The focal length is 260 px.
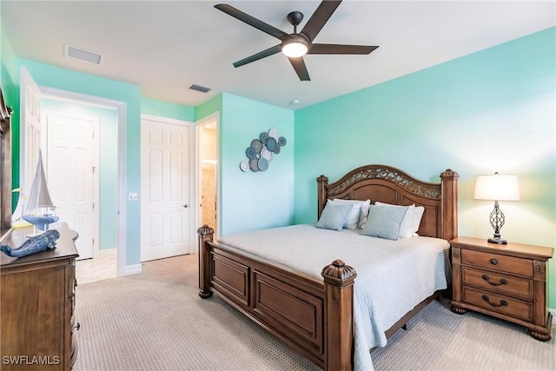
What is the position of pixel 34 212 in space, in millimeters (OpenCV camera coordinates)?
(-1858, 205, 1969)

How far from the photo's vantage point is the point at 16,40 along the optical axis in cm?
255

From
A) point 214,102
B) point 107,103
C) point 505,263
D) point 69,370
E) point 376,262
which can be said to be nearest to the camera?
point 69,370

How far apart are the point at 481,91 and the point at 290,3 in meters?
2.29

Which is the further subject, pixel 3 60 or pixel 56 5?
pixel 3 60

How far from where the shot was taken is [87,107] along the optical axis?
14.8ft

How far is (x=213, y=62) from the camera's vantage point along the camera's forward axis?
304 centimetres

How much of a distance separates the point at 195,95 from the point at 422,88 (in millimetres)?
3268

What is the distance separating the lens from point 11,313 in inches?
50.6

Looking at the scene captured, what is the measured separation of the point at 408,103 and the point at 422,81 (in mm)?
297

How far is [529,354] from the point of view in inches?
76.7

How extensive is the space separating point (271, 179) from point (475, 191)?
294 centimetres

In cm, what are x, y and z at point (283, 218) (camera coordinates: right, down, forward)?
(11, 62, 483)

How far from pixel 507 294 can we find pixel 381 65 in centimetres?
266

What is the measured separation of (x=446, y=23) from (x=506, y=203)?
1.87m

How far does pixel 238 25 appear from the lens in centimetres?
230

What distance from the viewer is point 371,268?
1.85 metres

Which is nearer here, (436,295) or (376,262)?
(376,262)

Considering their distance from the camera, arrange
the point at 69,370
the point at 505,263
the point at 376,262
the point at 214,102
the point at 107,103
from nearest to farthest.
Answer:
the point at 69,370 < the point at 376,262 < the point at 505,263 < the point at 107,103 < the point at 214,102

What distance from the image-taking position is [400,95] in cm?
347

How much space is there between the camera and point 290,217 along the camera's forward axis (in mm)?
4965

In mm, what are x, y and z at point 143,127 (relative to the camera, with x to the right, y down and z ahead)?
(-2231, -968, 4293)

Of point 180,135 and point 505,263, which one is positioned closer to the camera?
point 505,263
